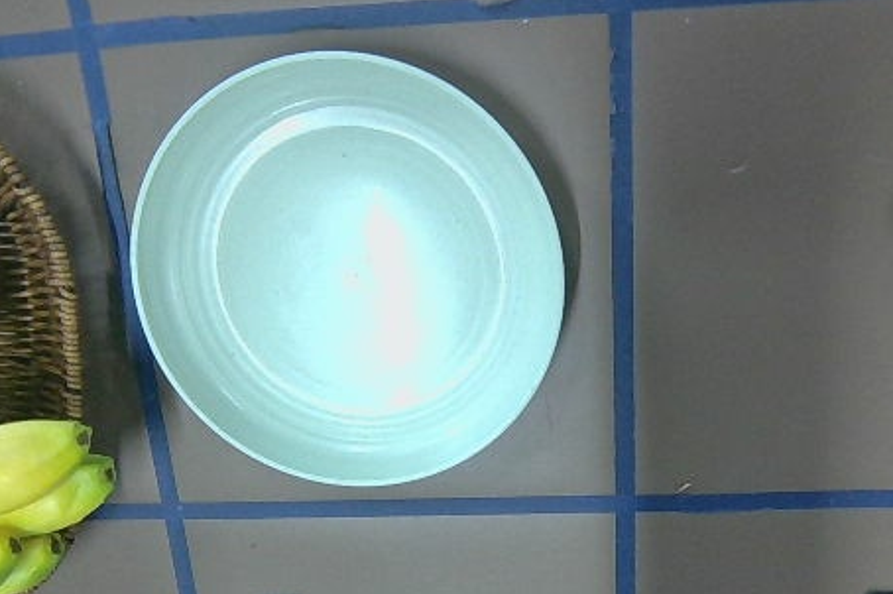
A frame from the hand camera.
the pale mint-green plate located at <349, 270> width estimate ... 8 in
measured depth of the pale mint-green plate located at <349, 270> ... 17 in
